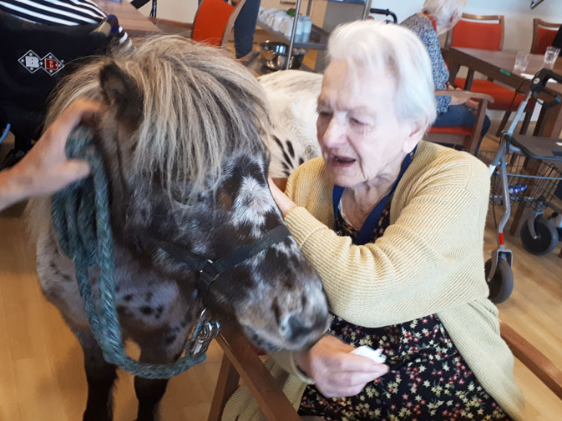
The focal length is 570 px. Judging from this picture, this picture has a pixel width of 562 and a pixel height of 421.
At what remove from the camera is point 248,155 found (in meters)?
1.03

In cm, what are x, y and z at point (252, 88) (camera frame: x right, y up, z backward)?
(-5, 23, -108)

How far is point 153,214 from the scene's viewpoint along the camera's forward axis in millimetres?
1022

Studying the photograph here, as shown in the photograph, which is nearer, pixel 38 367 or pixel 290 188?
pixel 290 188

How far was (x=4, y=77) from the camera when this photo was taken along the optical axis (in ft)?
7.63

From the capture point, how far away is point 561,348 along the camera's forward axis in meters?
2.61

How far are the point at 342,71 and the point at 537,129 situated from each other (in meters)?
3.99

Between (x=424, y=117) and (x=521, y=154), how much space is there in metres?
1.94

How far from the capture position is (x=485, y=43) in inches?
215

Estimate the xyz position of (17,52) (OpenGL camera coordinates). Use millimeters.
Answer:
(-1066, 641, -2257)

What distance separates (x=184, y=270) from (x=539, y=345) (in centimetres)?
212

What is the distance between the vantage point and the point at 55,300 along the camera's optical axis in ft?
4.55

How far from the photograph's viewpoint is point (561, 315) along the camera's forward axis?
2.88 metres

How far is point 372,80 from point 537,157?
1904mm

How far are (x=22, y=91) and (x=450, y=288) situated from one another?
1976 millimetres

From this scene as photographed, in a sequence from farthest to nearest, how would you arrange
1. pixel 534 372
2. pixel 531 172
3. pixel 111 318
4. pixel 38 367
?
pixel 531 172 > pixel 38 367 > pixel 534 372 > pixel 111 318

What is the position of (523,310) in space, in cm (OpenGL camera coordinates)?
(121, -50, -286)

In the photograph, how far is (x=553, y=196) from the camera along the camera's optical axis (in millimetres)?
3277

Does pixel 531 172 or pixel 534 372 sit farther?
pixel 531 172

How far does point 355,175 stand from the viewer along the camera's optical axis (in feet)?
4.02

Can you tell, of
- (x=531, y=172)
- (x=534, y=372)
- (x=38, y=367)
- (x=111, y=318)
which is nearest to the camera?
(x=111, y=318)

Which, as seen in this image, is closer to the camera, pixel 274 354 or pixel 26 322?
pixel 274 354

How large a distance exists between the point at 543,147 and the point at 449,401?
2.00m
